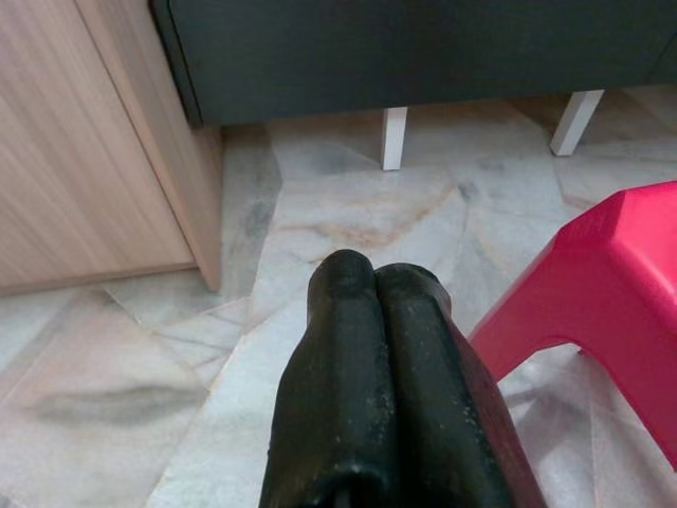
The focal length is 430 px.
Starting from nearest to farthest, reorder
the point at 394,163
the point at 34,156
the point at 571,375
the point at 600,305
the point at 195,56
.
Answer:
the point at 600,305
the point at 34,156
the point at 195,56
the point at 571,375
the point at 394,163

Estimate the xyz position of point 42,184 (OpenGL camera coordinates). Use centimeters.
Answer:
(-35.5, 8.1, -50.3)

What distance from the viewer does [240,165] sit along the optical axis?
0.93 meters

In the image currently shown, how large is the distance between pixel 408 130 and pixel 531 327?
0.76 metres

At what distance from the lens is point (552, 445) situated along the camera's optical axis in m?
0.58

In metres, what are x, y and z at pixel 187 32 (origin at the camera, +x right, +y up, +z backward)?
(-0.202, 0.286, -0.553)

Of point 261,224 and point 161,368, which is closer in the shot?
point 161,368

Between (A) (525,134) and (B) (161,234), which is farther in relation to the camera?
(A) (525,134)

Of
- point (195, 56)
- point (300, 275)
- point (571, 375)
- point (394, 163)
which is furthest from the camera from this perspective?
point (394, 163)

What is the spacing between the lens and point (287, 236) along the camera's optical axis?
0.81 meters

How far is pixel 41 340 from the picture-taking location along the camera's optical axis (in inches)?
26.83

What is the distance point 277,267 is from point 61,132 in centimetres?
39.6

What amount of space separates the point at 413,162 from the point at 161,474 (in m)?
0.73

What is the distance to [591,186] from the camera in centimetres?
89.1

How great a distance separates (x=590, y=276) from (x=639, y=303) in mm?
33

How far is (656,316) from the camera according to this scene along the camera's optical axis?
21.8 centimetres

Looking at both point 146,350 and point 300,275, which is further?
point 300,275

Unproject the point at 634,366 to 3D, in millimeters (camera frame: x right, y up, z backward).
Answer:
(158, -62, -232)

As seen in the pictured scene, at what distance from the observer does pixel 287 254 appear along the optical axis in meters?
0.79

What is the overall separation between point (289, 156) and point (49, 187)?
0.52 m

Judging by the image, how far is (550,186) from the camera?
0.89 meters

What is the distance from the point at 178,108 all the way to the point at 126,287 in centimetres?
32.9

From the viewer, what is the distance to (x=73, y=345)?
67.5cm
